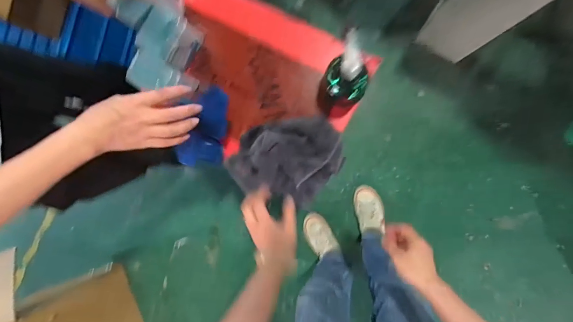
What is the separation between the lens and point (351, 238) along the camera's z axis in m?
1.087

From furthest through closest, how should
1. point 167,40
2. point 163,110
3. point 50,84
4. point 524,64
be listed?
point 524,64 → point 50,84 → point 167,40 → point 163,110

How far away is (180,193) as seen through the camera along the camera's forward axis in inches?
47.10

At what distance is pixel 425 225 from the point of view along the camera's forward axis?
1.093 meters

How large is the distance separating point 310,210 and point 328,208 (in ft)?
0.219

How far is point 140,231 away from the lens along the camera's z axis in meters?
1.227

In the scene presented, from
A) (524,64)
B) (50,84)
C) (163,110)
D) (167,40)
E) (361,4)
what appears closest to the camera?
(163,110)

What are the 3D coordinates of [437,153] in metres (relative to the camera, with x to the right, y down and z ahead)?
(0.535, -0.028, 1.072)

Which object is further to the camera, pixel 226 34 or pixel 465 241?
pixel 465 241

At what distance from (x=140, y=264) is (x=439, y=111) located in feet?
4.267

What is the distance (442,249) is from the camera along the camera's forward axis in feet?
3.562

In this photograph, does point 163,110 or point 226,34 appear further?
point 226,34

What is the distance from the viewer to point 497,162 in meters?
1.017

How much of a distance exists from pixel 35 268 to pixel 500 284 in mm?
1827

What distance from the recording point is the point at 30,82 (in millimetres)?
524

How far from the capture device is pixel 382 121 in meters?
1.068

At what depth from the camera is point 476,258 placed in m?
1.056

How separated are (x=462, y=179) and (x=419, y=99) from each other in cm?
31.5

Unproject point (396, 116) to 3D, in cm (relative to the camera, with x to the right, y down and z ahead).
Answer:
(38.8, -15.8, 106.2)

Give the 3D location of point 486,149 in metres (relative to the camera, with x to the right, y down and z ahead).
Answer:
(0.683, -0.040, 1.030)

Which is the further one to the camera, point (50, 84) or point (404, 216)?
point (404, 216)

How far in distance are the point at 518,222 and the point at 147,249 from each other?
4.466ft

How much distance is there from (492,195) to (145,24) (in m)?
1.104
